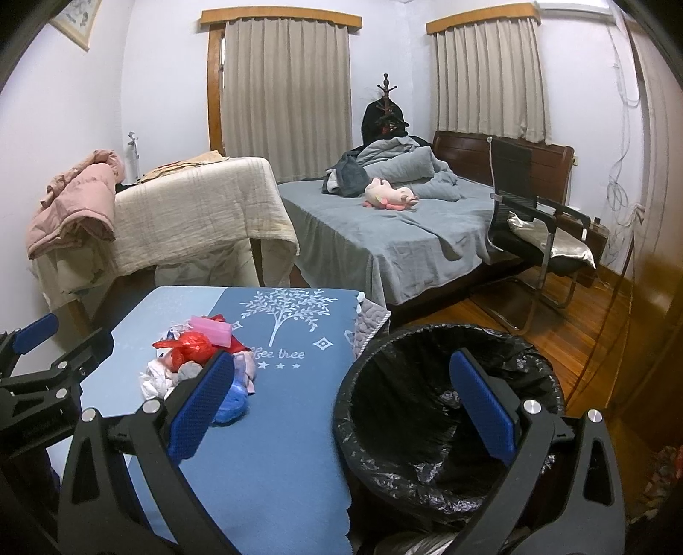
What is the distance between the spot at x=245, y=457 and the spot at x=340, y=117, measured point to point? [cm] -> It comes to 313.3 cm.
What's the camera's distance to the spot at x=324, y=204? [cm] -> That's 153.5 cm.
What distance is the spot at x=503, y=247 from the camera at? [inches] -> 44.7 in or so.
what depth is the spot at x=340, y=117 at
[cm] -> Around 259.5 cm.
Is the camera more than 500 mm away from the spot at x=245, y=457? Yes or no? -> no
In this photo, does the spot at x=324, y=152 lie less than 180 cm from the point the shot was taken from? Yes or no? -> no
